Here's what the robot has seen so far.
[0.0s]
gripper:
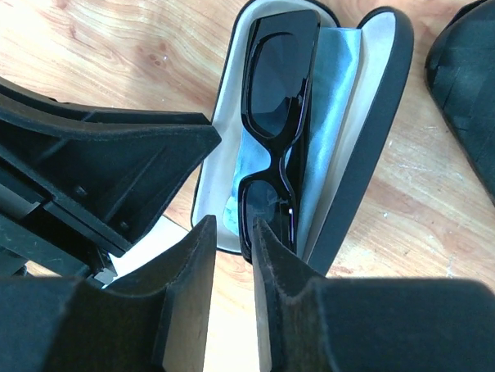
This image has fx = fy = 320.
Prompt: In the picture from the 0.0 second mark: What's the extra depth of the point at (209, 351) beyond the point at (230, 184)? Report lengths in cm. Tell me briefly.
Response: 7.0 cm farther.

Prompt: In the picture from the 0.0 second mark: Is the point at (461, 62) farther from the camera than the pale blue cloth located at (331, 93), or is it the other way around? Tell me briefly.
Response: Probably the pale blue cloth located at (331, 93).

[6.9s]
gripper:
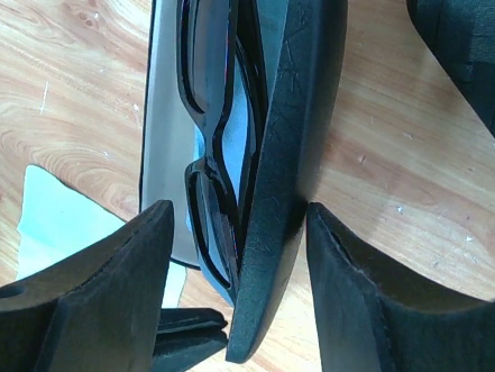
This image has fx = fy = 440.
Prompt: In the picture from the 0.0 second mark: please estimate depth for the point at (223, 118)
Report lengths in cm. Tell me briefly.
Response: Approximately 19.1 cm.

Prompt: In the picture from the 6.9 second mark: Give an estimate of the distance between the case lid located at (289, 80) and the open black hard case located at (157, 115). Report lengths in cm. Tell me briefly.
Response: Best guess: 9.9 cm.

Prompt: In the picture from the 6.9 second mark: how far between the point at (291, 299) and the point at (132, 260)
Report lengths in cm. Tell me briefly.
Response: Straight line: 14.6 cm.

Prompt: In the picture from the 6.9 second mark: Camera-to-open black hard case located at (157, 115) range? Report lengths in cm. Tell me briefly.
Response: It's about 19.7 cm away.

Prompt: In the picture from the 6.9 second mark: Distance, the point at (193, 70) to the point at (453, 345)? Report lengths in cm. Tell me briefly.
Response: They're about 14.6 cm apart.

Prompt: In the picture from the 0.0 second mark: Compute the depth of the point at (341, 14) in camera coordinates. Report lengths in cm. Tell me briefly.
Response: 17.5 cm.

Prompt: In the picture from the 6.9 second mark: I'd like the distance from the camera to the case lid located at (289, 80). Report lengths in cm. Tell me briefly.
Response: 11.3 cm from the camera.

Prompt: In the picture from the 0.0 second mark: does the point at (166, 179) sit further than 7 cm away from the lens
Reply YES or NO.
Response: YES

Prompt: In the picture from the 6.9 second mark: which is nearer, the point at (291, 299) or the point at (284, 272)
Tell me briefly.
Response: The point at (284, 272), it seems.

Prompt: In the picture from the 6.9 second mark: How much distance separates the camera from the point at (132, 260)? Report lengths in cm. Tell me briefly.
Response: About 10.2 cm from the camera.

